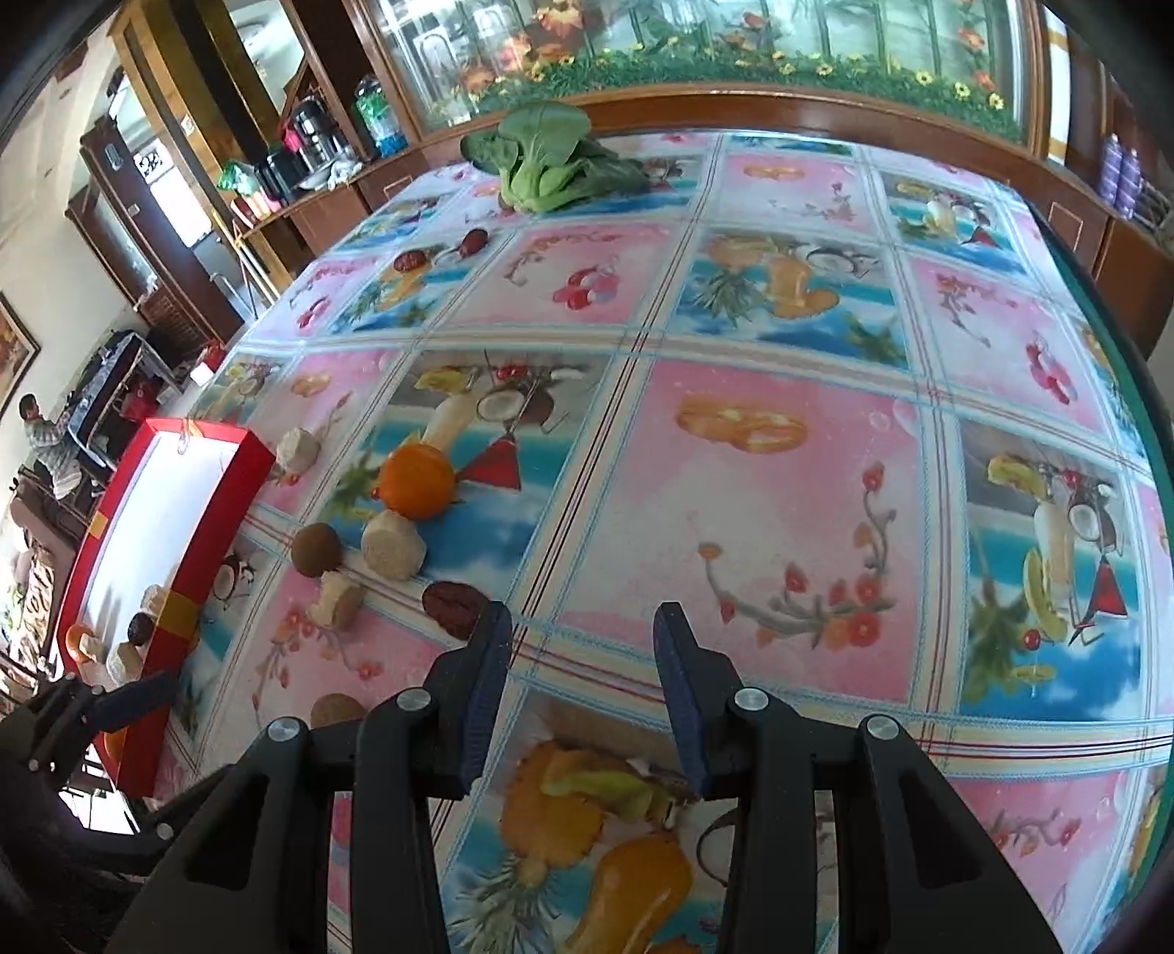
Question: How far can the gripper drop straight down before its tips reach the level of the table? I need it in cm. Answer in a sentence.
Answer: The fingertips are 1.8 cm off the table.

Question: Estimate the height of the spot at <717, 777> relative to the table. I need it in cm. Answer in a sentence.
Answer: Relative to the table, the height of the spot at <717, 777> is 6.1 cm.

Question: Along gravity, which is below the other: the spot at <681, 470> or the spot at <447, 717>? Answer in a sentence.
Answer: The one that's lower is the spot at <681, 470>.

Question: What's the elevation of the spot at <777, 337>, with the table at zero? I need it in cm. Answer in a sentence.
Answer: The spot at <777, 337> is 0.0 cm above the table.

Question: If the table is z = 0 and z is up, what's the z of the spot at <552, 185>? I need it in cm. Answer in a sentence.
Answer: The spot at <552, 185> is 2.4 cm above the table.

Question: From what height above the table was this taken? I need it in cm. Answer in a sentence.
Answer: The camera is 14.4 cm above the table.

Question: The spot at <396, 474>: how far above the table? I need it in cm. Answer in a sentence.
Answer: The spot at <396, 474> is 2.4 cm above the table.

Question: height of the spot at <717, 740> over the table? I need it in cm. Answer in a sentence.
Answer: Relative to the table, the height of the spot at <717, 740> is 5.8 cm.

